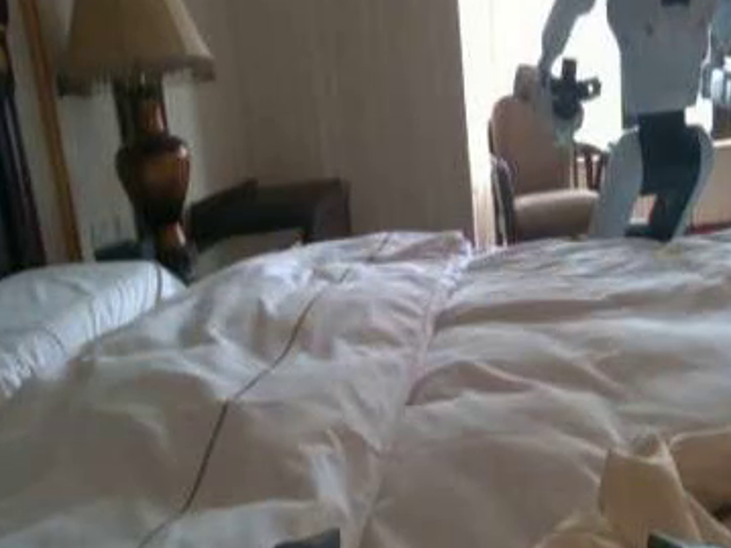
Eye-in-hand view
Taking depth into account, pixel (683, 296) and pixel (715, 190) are three thousand five hundred thirty-five millimetres apart.
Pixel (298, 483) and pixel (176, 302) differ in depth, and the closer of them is pixel (298, 483).
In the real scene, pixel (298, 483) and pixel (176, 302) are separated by six hundred forty-eight millimetres, point to point.
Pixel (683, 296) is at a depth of one thousand fifty-seven millimetres.
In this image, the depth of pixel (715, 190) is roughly four thousand eighty-seven millimetres.
